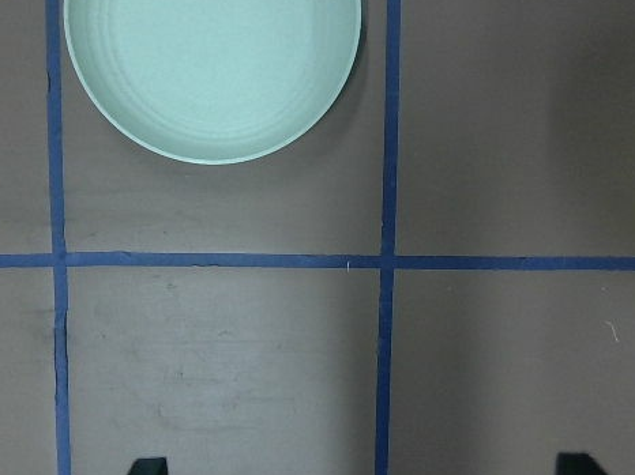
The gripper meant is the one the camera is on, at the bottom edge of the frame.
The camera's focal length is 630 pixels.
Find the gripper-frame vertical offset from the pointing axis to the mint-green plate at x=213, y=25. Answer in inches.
up by 7.1 in
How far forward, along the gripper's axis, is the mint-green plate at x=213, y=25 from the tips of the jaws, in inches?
about 12.0 in
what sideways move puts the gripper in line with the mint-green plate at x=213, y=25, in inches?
left by 3.2 in
